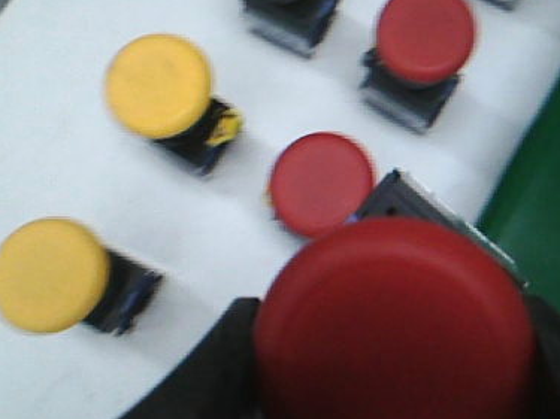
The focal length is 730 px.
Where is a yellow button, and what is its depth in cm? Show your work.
Pixel: (50, 266)
Opposite edges: (9, 236), (87, 314)
Size in pixels = √((87 - 9)² + (314 - 236)²) = 110 px
Physical size ≈ 3.7 cm
Depth = focal length · physical size / size in pixels = 730 · 3.7 / 110 = 24.6 cm
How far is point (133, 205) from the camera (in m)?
0.326
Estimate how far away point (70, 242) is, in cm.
24.7
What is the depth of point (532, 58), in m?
0.347
